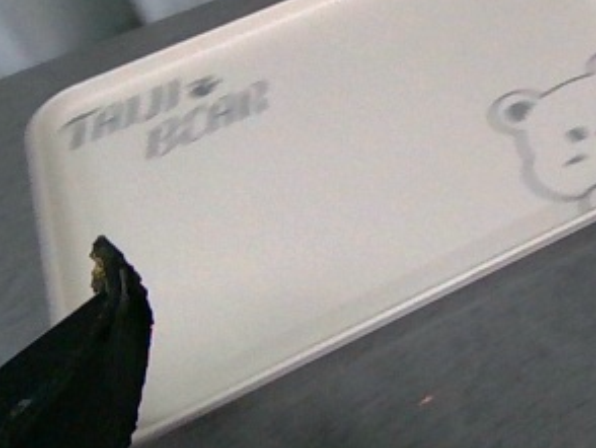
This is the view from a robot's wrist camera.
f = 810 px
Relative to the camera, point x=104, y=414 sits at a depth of 0.092 metres.
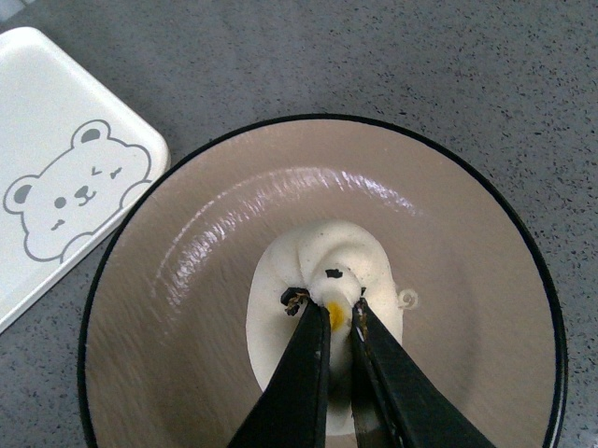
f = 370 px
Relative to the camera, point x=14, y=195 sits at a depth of 0.294 metres.
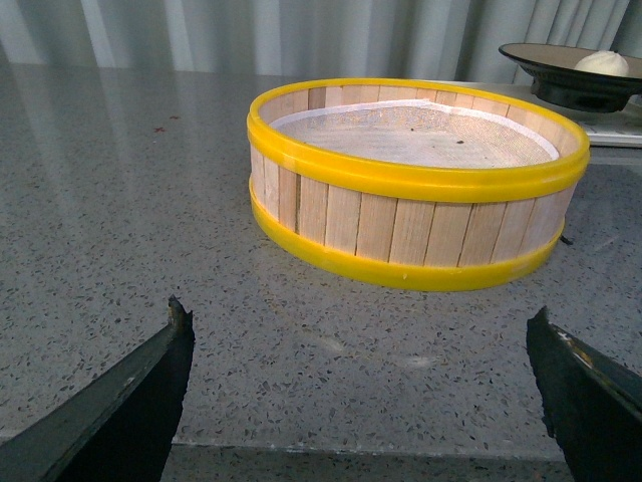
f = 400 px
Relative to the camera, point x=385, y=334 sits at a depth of 0.184 metres.
